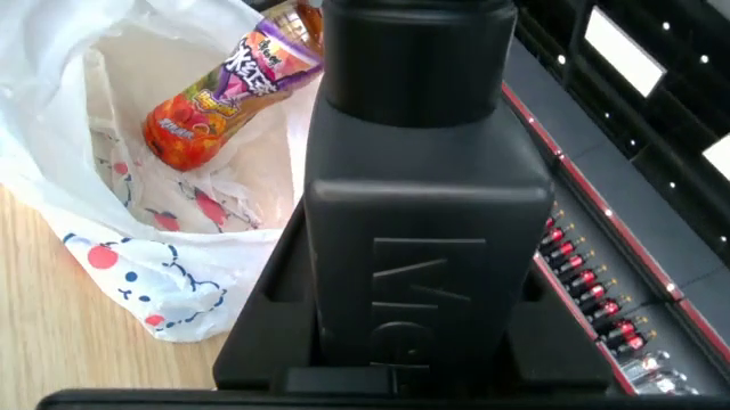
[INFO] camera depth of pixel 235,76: 305 millimetres.
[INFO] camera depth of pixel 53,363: 178 millimetres.
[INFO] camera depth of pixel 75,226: 174 millimetres.
